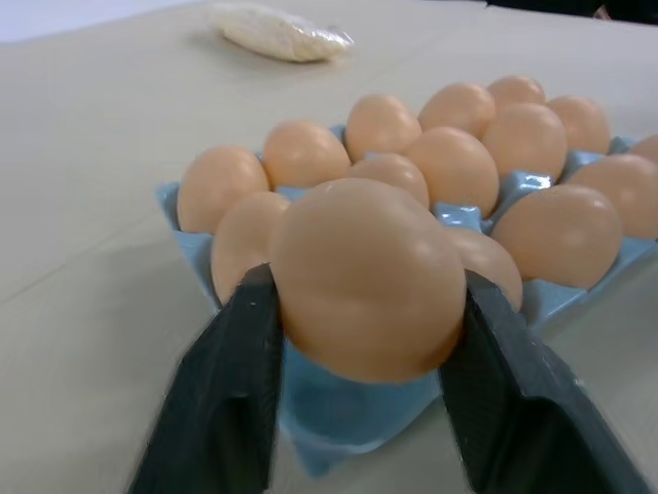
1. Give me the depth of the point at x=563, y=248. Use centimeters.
approximately 13 centimeters
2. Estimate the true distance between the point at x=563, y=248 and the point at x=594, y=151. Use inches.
approximately 4 inches
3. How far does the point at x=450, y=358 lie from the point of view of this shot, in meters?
approximately 0.08 meters
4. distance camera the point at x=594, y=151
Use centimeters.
approximately 20 centimeters
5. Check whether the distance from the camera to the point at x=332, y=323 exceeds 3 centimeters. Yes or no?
yes
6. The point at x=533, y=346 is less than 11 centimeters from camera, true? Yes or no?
yes
